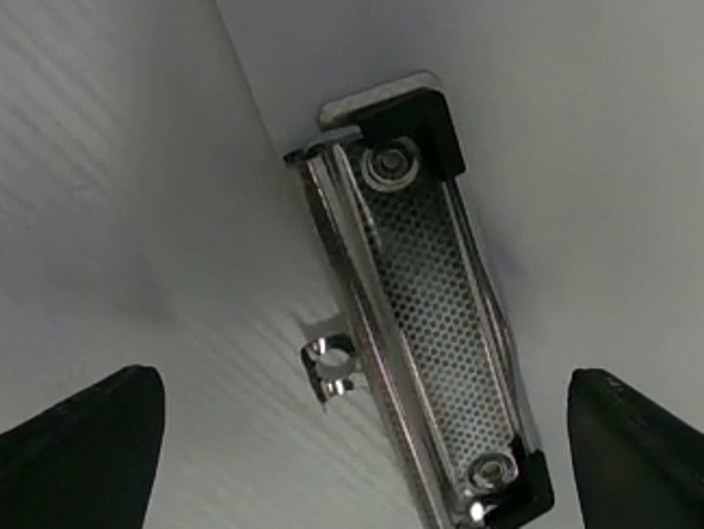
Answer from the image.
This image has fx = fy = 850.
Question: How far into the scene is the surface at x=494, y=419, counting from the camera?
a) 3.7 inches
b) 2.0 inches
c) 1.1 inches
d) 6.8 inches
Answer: d) 6.8 inches

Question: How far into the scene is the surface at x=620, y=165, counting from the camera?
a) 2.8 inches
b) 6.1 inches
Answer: b) 6.1 inches

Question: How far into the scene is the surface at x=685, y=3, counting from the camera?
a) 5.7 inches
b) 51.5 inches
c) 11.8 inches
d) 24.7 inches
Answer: a) 5.7 inches

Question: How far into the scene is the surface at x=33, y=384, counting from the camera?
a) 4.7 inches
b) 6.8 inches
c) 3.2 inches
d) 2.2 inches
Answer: b) 6.8 inches

